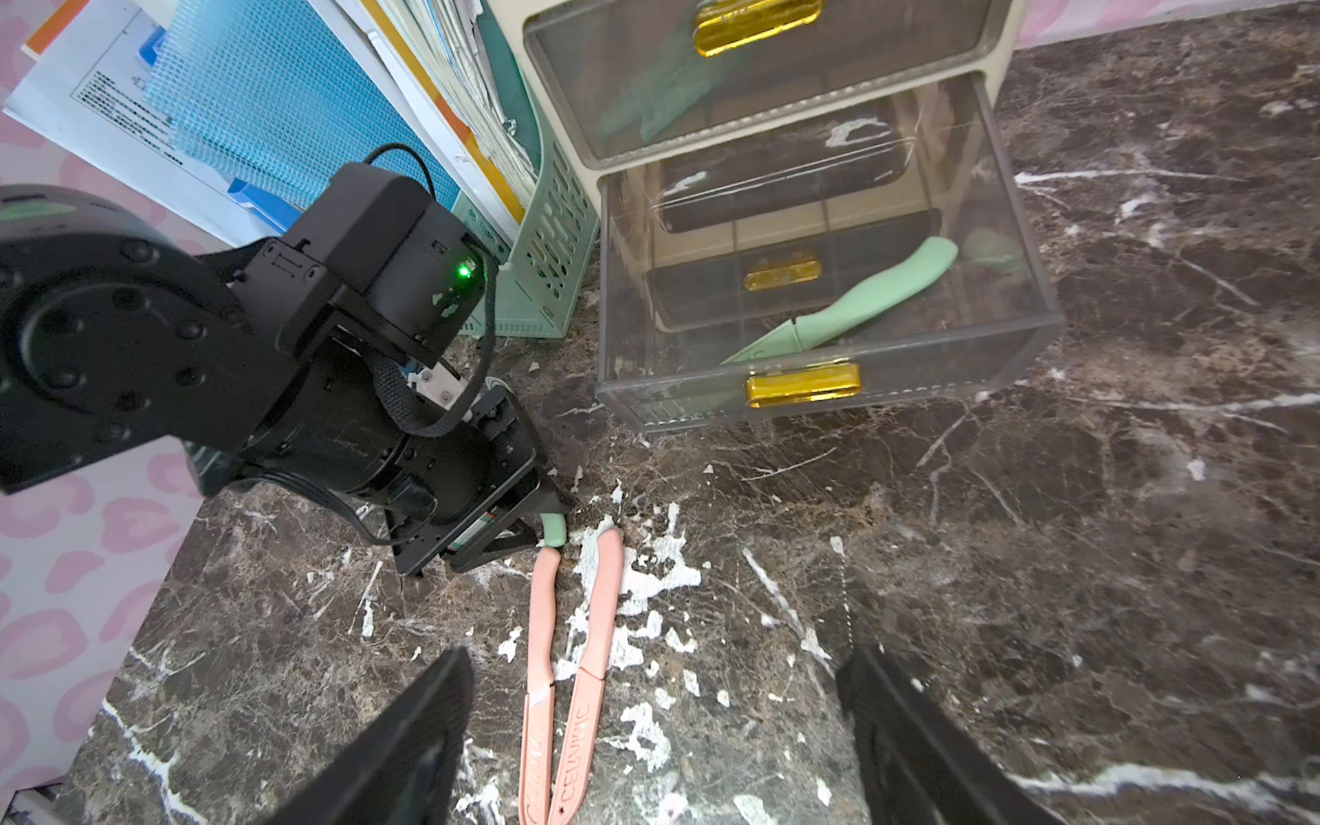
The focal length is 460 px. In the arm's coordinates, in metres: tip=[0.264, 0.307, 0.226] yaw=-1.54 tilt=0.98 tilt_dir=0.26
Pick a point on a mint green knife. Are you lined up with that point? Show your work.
Mint green knife: pixel (905, 279)
Going straight down, the gripper lands at: (773, 675)
Gap right in the image ≈ 0.098 m
Gap up in the image ≈ 0.175 m
Image right, in the arm's axes = (cos(yaw), sin(yaw)) = (cos(-1.54), sin(-1.54)) = (0.031, -1.000)
Image up, in the arm's axes = (-sin(yaw), cos(yaw)) = (1.000, 0.031)
Move = gap right * image right + gap up * image up = 0.098 * (0.031, -1.000) + 0.175 * (1.000, 0.031) = (0.178, -0.093) m
Goal = tip + move = (0.264, 0.307) + (0.178, -0.093) = (0.442, 0.214) m
Distance to move = sqrt(0.178^2 + (-0.093)^2) = 0.201 m
Lined up (within 0.02 m)? 0.201 >= 0.02, so no
